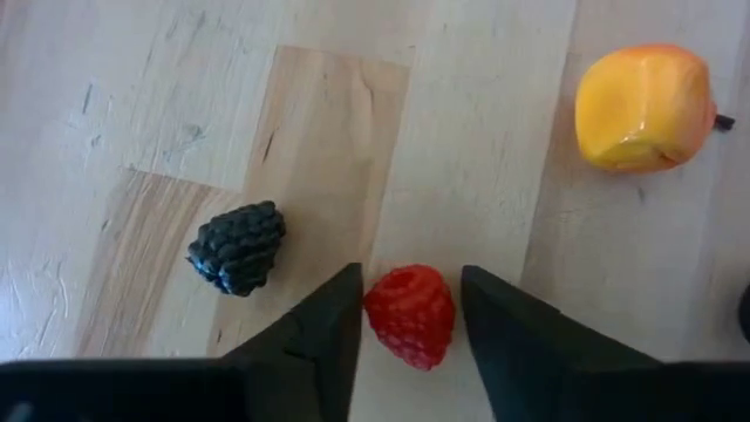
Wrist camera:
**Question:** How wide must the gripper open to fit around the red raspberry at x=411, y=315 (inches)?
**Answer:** 0.9

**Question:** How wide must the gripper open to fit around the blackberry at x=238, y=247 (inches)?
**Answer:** 1.0

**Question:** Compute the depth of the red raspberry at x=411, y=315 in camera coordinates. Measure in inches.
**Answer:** 3.8

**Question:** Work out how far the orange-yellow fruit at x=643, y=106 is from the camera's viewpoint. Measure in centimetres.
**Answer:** 8.0

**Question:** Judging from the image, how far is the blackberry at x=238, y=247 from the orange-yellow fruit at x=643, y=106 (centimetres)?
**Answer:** 9.9

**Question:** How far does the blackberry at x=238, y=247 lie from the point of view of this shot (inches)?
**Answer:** 3.8

